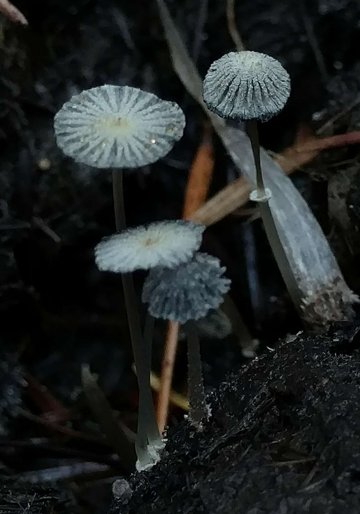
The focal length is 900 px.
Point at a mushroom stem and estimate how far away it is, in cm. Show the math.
Location: (137, 344)
Edge pixels: (116, 169), (151, 463)
Apparent size = sqrt((151 - 116)^2 + (463 - 169)^2) = 296 px
True size: about 4.4 cm
Distance = focal length * true size / apparent size = 900 * 4.4 / 296 = 13.4 cm
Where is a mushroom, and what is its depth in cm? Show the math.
Location: (118, 149)
Edge pixels: (113, 87), (149, 465)
Apparent size = sqrt((149 - 113)^2 + (465 - 87)^2) = 380 px
True size: about 5.3 cm
Distance = focal length * true size / apparent size = 900 * 5.3 / 380 = 12.6 cm
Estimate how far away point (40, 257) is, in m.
0.180
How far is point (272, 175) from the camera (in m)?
0.156
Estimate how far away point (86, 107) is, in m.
0.125
